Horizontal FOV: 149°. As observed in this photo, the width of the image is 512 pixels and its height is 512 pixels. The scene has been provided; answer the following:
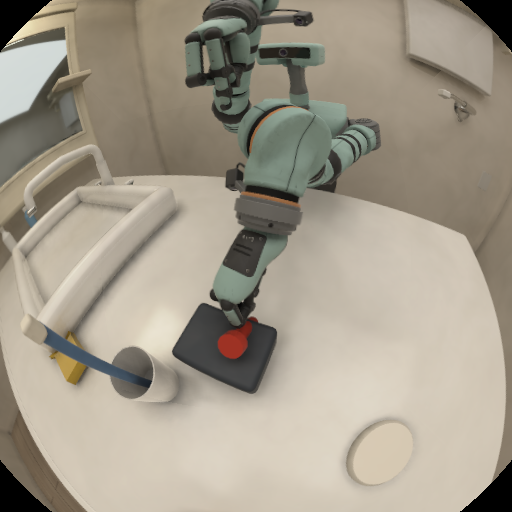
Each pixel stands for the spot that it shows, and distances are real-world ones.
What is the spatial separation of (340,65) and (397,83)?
0.382m

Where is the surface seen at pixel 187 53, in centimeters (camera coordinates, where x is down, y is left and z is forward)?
(-16.4, 5.6, 9.2)

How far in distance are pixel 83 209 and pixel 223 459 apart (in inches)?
42.08

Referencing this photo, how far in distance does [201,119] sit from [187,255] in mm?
1531

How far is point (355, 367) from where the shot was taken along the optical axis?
23.5 cm

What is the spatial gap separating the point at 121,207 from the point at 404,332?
0.910 metres

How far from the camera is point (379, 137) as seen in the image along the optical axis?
0.465 m

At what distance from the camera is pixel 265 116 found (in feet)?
0.446

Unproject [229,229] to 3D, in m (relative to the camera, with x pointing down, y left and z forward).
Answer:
(-0.064, 0.064, 0.468)

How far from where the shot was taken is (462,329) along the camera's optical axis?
22.6 centimetres

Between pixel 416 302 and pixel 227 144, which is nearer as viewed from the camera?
pixel 416 302

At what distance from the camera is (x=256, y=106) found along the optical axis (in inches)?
5.71

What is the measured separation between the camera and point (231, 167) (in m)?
1.630

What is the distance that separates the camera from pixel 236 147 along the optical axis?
1.469 meters

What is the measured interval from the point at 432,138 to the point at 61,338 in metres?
1.734

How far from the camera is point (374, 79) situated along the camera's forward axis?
713 mm

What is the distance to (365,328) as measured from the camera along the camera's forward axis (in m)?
0.277

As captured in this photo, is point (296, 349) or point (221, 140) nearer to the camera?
point (296, 349)

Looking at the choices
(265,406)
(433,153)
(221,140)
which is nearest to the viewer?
(265,406)

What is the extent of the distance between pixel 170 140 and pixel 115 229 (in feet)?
5.669

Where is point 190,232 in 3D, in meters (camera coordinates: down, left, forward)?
(-0.059, 0.163, 0.471)

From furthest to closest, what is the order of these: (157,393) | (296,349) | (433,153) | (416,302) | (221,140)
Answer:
(221,140) → (433,153) → (416,302) → (296,349) → (157,393)

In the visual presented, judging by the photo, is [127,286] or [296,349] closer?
[296,349]
